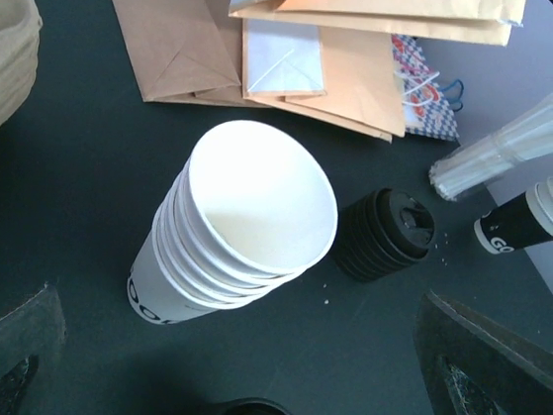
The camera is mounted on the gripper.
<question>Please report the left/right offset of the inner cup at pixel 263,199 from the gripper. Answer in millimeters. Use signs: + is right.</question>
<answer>14</answer>
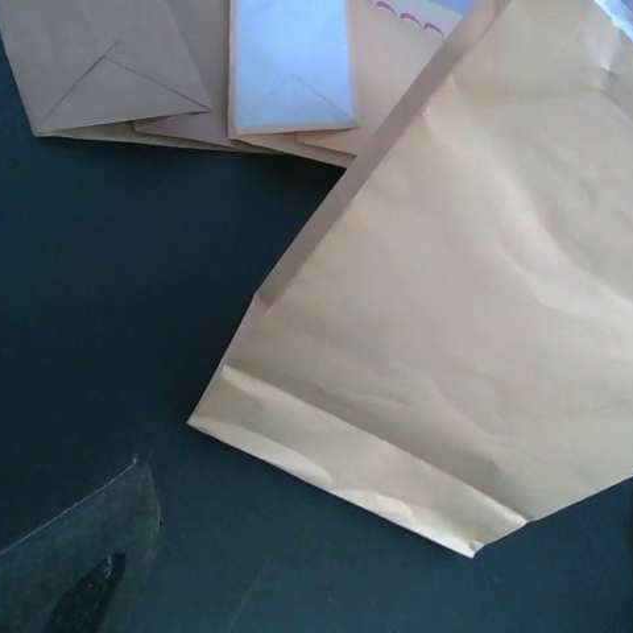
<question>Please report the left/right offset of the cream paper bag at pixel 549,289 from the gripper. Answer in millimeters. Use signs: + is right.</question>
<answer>58</answer>
